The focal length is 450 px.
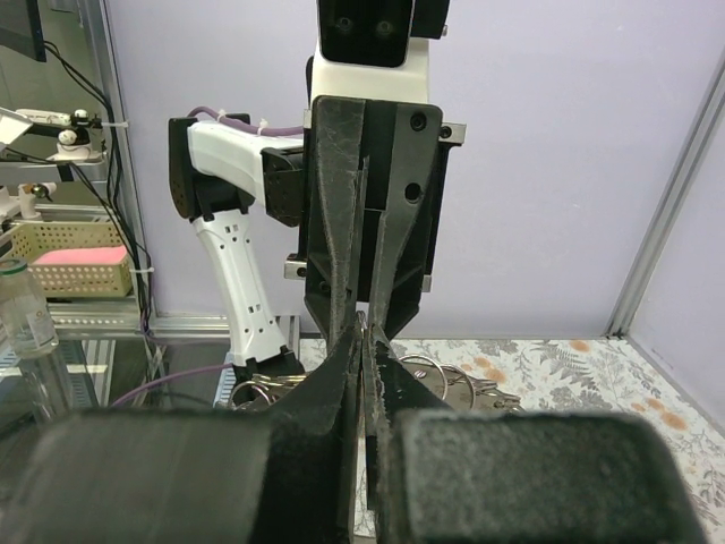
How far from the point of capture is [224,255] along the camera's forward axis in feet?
1.781

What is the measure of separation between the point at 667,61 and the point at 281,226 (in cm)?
72.9

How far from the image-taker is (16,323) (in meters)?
0.706

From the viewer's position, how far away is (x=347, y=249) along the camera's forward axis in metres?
0.180

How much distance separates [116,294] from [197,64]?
0.502 m

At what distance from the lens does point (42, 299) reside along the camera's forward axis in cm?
72.6

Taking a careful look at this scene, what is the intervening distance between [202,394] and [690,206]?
3.121ft

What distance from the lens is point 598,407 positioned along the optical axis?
30.01 inches

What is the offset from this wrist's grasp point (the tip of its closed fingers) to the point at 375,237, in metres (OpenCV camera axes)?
(0.005, -0.036, 0.047)

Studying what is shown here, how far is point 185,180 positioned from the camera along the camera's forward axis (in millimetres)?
508

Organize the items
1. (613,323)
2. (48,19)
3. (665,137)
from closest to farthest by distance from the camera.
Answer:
(48,19), (665,137), (613,323)

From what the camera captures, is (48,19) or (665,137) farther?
(665,137)

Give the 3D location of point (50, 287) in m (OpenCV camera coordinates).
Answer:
(-0.645, 0.021, 0.894)

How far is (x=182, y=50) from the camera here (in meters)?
0.665

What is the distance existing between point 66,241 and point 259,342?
2.661ft

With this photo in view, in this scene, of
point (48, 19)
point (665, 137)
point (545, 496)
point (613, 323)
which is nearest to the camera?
point (545, 496)

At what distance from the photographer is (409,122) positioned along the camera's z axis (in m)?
0.196

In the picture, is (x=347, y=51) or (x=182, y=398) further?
(x=182, y=398)

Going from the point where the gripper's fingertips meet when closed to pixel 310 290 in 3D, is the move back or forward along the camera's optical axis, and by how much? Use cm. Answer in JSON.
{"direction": "forward", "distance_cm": 7.8}

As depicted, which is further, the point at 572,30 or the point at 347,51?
the point at 572,30

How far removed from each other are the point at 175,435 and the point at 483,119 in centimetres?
81.3

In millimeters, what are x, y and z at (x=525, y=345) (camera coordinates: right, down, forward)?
(324, 139, 905)

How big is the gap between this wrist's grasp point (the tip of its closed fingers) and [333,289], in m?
0.031

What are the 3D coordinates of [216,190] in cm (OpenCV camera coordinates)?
(-17.9, -10.3, 53.0)

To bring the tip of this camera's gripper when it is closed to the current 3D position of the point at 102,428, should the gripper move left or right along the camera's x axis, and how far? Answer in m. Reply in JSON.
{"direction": "left", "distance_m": 0.019}

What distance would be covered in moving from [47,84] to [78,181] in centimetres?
171.9

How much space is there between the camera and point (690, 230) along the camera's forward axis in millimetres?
838
